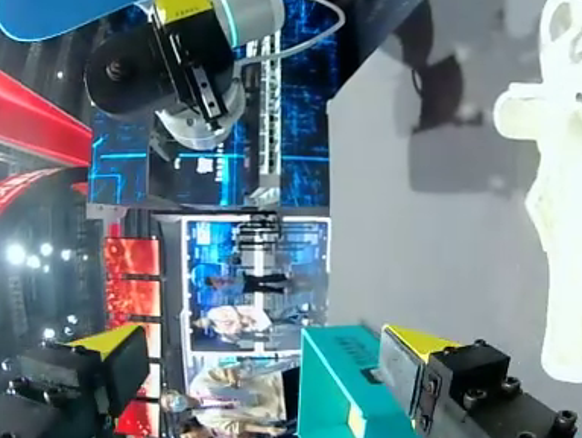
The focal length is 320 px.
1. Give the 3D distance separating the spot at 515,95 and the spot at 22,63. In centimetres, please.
Approximately 502.1 centimetres.
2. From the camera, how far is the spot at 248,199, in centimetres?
About 253.4 centimetres.
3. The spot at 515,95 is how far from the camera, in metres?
0.118 metres or so.
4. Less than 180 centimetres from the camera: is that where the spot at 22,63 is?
no
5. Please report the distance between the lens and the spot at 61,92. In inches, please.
Roughly 145.5 inches.
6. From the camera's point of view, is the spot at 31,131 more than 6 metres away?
no
